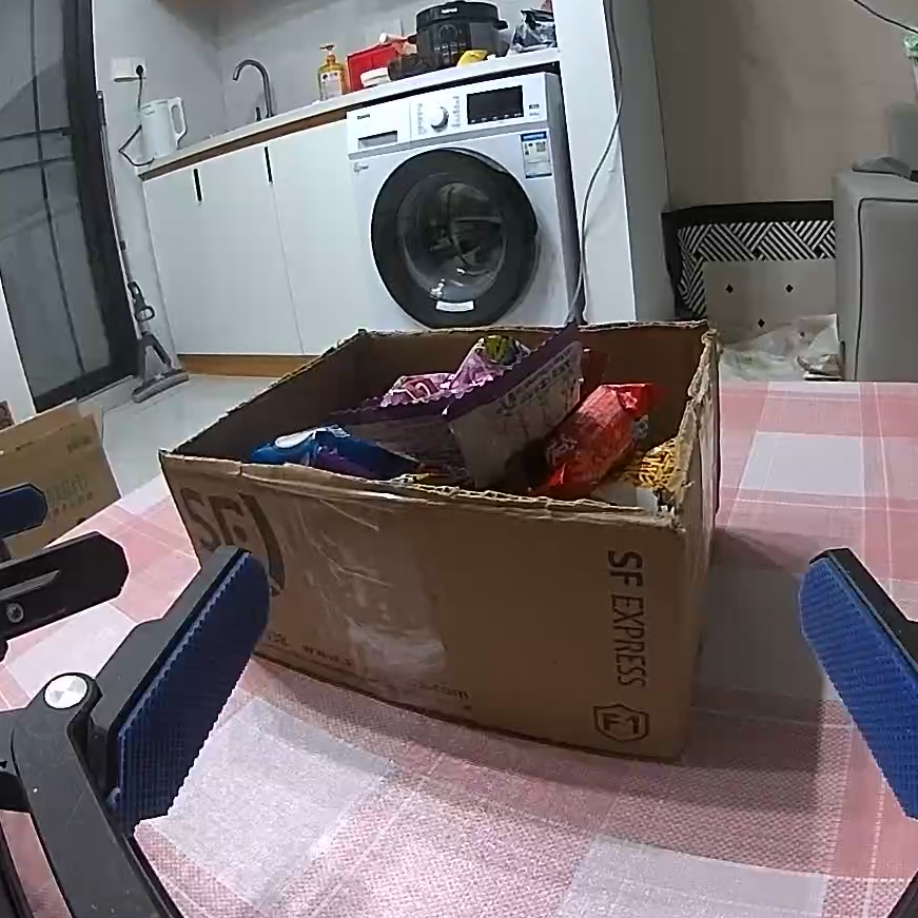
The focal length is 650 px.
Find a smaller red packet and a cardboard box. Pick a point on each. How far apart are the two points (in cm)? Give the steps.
Smaller red packet: at (601, 433), depth ≈ 25.8 cm
Cardboard box: at (543, 619), depth ≈ 20.3 cm
Gap in the image plane ≈ 6.2 cm
Depth gap = 25.8 - 20.3 = 5.5 cm
Distance = sqrt(gap in the image plane^2 + depth gap^2) = sqrt(6.2^2 + 5.5^2) = 8.3 cm
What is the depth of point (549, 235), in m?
1.823
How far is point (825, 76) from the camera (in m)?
1.905
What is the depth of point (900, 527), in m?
0.336
